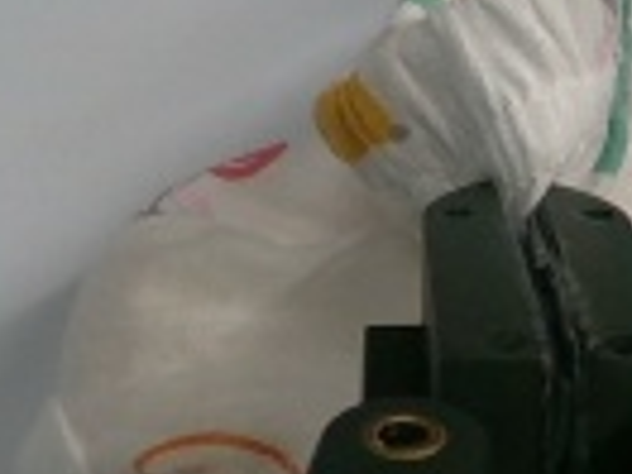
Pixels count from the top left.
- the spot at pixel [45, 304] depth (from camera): 18.5 centimeters
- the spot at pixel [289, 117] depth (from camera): 22.9 centimeters
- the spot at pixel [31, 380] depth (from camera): 17.4 centimeters
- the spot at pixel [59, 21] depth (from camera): 23.3 centimeters
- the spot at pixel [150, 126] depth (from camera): 21.8 centimeters
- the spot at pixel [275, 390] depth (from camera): 12.2 centimeters
